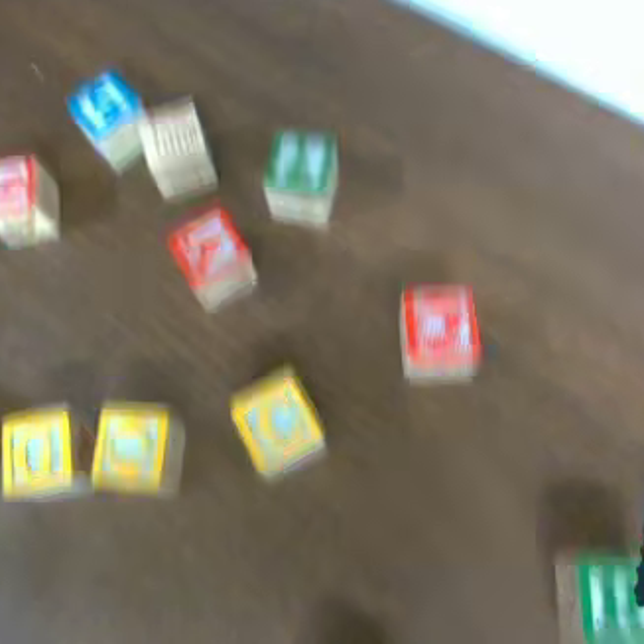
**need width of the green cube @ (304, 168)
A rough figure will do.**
3 centimeters

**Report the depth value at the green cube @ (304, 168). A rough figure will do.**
31 centimeters

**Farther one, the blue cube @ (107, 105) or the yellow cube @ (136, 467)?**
The blue cube

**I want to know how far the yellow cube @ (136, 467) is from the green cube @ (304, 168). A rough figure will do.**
16 centimeters

